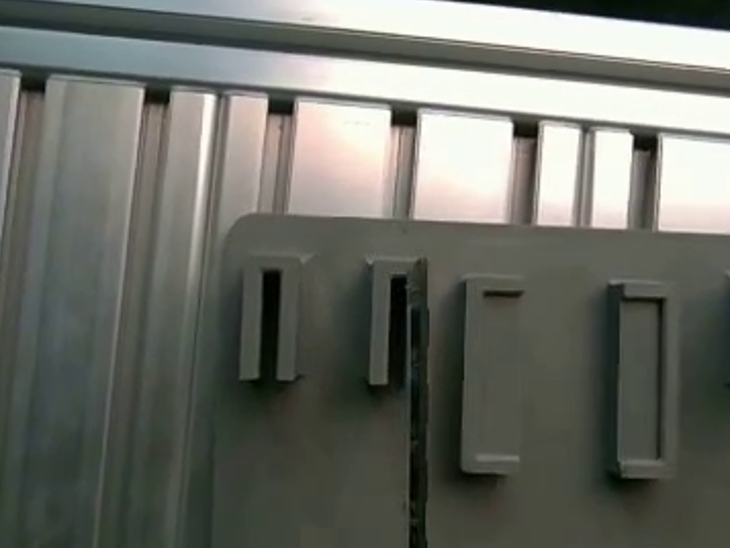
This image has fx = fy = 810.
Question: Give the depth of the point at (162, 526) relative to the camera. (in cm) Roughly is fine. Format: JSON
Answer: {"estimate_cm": 25}

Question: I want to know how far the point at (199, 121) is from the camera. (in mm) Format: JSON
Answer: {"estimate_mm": 257}

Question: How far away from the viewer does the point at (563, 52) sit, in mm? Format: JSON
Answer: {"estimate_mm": 263}

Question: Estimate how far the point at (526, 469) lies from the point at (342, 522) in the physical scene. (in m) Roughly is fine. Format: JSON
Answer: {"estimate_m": 0.06}

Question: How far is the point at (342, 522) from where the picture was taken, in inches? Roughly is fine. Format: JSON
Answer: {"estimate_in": 10}

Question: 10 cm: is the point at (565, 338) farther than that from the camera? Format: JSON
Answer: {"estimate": true}

